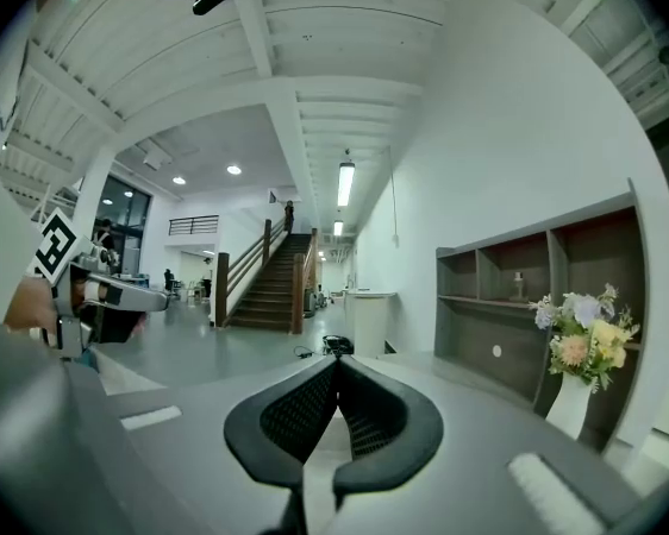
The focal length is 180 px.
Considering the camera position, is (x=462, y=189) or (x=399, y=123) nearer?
(x=462, y=189)

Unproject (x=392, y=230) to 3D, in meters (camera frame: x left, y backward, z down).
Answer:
(-0.695, -2.081, -0.454)

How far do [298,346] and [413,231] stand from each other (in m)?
1.89

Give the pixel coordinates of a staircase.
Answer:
(267, 281)

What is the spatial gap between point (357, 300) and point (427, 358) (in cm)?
79.2

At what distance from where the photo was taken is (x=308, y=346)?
7.154ft

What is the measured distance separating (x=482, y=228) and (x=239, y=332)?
3.17 meters

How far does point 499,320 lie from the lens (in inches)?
22.57

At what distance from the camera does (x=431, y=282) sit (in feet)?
3.90

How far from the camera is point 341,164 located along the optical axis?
6.684 ft

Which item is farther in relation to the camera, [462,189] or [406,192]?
[406,192]

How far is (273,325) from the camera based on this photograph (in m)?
2.84

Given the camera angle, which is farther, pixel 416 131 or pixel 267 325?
pixel 267 325

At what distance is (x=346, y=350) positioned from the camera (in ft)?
5.90

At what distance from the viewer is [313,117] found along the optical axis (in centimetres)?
161.8

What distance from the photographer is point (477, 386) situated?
0.50m

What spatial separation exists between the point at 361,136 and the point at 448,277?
1.97 m

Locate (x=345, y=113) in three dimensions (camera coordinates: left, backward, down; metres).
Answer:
(-0.113, -1.562, -1.639)
